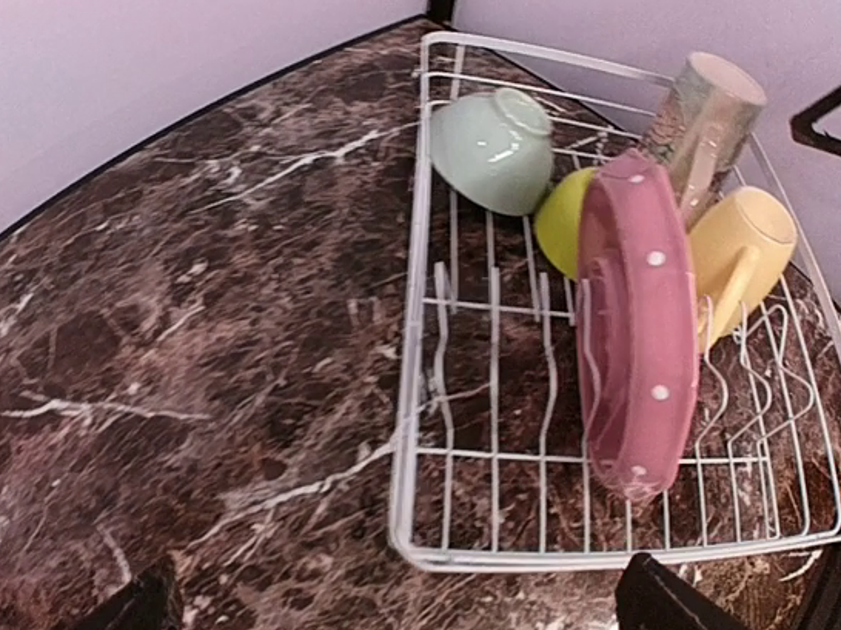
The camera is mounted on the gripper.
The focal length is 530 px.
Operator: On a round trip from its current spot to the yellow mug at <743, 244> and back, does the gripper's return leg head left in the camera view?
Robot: yes
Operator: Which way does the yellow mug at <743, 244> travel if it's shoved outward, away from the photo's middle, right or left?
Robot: right
